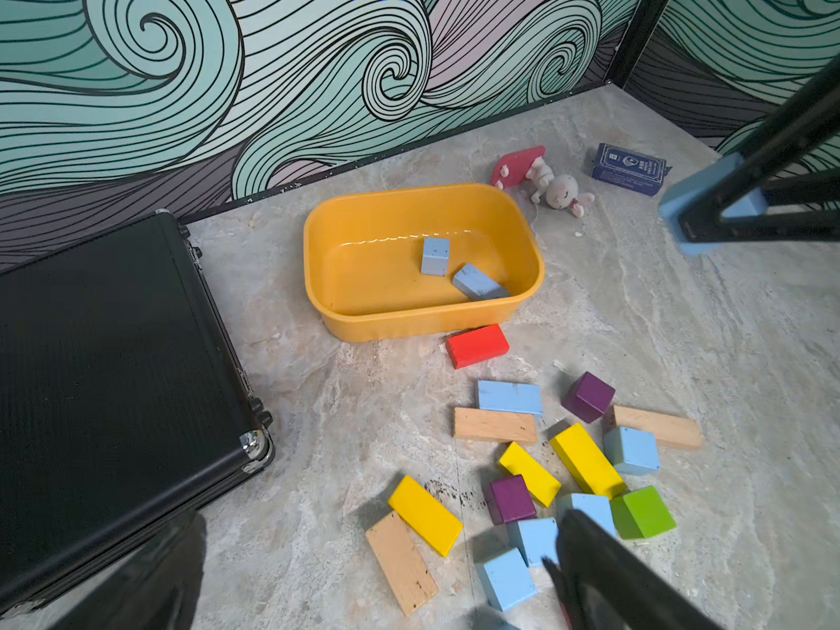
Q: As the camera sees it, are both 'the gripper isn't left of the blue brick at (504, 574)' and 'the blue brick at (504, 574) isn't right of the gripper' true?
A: no
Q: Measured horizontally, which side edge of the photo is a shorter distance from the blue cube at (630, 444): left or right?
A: right
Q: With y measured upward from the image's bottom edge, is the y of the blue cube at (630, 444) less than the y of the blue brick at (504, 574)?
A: no
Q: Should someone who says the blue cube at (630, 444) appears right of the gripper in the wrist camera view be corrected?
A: no
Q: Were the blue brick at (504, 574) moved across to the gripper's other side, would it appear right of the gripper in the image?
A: no
